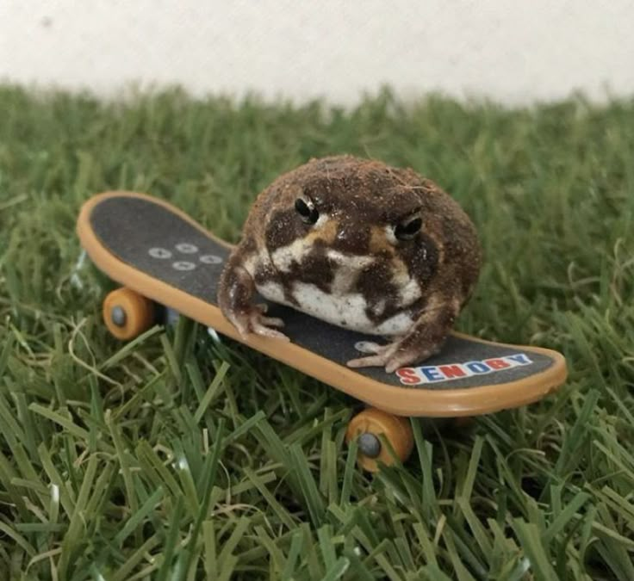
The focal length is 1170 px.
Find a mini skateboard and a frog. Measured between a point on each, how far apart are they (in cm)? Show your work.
Mini skateboard: pixel (315, 343), depth ≈ 19.4 cm
Frog: pixel (357, 258), depth ≈ 18.0 cm
Offset in the image plane ≈ 1.5 cm
Depth offset = 19.4 − 18.0 = 1.4 cm
Distance = √(offset in the image plane² + depth offset²) = √(1.5² + 1.4²) = 2.1 cm
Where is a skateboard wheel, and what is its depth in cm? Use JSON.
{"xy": [373, 440], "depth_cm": 18.3}
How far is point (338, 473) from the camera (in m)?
0.184
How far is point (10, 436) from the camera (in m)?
0.184
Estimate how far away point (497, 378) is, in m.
0.180
